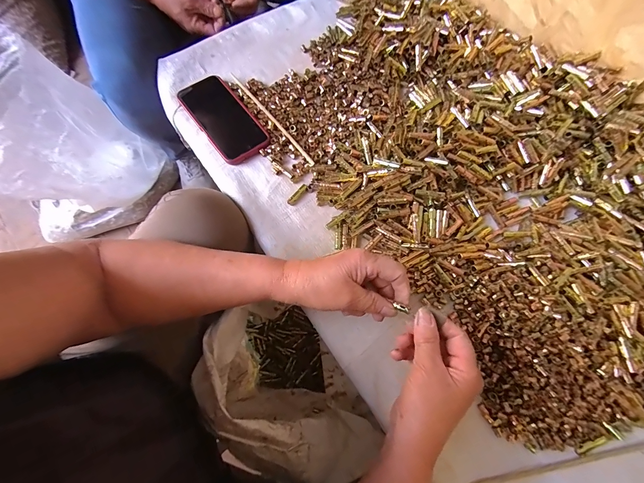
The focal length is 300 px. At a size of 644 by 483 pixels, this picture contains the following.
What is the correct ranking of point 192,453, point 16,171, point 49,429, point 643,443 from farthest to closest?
point 16,171 > point 643,443 > point 192,453 > point 49,429

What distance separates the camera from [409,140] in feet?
1.434

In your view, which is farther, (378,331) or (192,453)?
(378,331)

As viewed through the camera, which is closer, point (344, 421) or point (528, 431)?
point (528, 431)

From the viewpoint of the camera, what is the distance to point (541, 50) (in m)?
0.470

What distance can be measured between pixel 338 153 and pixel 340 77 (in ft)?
0.496

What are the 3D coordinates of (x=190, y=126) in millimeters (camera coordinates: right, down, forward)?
(-211, -185, 481)

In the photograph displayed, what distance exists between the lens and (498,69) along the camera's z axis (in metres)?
0.469

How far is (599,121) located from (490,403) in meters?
0.422

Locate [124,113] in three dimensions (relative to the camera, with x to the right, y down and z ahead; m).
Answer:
(-0.338, -0.218, 0.514)

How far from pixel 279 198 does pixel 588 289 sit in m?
0.430

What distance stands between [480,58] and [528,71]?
2.90 inches

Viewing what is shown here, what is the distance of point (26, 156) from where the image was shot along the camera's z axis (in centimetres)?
51.5

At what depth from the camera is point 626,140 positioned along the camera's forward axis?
41.5 centimetres

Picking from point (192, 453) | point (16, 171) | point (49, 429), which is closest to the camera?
point (49, 429)

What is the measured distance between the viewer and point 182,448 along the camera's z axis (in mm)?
303

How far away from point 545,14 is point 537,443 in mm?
597

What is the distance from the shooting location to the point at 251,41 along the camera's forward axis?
1.755ft

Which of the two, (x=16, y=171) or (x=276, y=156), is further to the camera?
(x=16, y=171)

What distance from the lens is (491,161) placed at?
437 millimetres

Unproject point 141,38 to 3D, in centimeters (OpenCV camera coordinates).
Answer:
(-28.6, -32.2, 47.8)

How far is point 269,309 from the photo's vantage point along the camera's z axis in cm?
49.7

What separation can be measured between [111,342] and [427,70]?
0.607 metres
